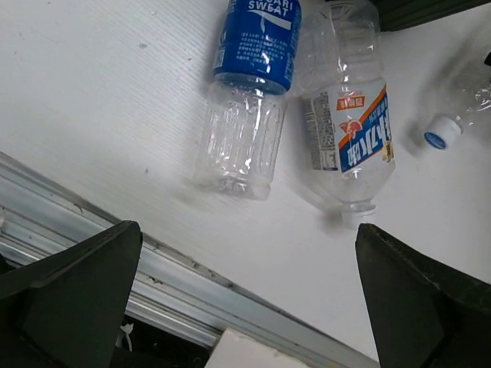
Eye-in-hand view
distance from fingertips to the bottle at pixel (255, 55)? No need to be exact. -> Approx. 7 inches
